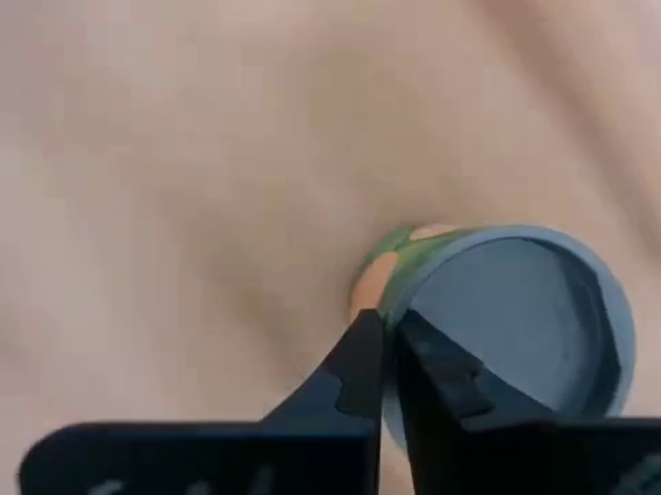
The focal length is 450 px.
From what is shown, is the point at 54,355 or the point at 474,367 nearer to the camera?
the point at 474,367

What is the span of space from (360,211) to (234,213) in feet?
0.144

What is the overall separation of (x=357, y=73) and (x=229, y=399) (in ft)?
0.410

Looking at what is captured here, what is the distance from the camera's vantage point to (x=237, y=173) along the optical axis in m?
0.156

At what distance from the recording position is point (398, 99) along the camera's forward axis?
0.156 meters

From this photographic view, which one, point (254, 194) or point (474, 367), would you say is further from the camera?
point (254, 194)

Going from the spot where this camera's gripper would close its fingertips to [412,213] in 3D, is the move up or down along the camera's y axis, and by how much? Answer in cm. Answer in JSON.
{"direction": "up", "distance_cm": 3.2}

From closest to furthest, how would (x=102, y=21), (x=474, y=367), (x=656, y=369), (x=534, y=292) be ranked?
(x=474, y=367) → (x=534, y=292) → (x=102, y=21) → (x=656, y=369)

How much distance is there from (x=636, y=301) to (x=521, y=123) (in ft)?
0.276

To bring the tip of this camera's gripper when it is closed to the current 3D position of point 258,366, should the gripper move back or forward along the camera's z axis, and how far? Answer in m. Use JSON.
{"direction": "forward", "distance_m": 0.055}

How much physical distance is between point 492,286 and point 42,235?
0.480 ft

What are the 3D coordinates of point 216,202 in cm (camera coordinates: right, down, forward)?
(-3.9, -1.5, 15.7)

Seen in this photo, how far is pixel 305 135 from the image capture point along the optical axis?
15.6 centimetres

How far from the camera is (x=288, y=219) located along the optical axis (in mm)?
158

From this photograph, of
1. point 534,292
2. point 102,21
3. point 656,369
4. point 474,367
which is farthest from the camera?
point 656,369

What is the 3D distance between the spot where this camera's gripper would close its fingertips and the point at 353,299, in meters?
0.051

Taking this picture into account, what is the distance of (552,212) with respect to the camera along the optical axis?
0.536 feet

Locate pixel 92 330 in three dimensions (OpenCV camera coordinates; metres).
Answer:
(-0.083, 0.029, 0.159)

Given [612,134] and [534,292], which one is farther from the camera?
[612,134]

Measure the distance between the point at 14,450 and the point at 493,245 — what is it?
0.178 metres

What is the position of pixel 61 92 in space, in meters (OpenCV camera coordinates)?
(-0.088, -0.051, 0.150)

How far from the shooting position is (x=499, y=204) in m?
0.162

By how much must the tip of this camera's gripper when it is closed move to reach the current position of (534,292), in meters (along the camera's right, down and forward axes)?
(0.041, -0.008, 0.010)

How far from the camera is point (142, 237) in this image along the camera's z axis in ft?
0.513

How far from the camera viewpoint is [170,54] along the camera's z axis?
0.151 metres

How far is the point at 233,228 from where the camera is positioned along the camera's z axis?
0.517ft

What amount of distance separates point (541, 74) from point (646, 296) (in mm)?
95
